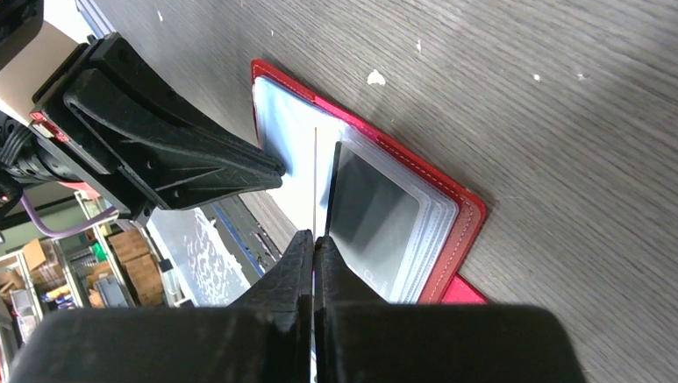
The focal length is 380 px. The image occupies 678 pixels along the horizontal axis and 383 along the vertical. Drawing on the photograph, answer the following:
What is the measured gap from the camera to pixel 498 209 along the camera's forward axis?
0.14 m

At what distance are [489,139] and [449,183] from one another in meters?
0.02

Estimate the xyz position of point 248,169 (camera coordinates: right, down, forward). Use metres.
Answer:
(-0.054, -0.013, 0.226)

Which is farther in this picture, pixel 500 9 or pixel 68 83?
pixel 68 83

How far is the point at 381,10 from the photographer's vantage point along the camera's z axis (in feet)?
0.49

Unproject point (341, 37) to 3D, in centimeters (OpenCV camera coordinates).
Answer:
(0.1, -7.0, 17.2)

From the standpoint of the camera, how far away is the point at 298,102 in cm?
19.8

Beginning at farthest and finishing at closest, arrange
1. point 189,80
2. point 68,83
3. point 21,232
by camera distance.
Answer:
point 21,232, point 189,80, point 68,83

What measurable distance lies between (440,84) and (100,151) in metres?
0.18

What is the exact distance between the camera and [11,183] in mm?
236

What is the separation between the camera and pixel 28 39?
18.2cm

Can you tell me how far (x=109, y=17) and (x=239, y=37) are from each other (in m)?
0.38

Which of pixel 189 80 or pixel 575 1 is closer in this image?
pixel 575 1

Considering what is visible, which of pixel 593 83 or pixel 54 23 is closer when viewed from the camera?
pixel 593 83

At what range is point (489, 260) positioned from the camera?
0.500 feet

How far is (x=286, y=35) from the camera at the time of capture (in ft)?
0.67

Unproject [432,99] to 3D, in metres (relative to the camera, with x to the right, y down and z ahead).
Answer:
(0.036, -0.035, 0.146)

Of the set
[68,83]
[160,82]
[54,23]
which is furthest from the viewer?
[54,23]

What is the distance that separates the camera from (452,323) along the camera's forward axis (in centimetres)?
3.4

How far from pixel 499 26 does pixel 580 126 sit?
0.126 feet

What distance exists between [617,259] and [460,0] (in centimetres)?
9.4

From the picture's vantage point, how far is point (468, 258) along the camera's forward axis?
0.525 feet

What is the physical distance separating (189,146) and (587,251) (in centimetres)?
19.2
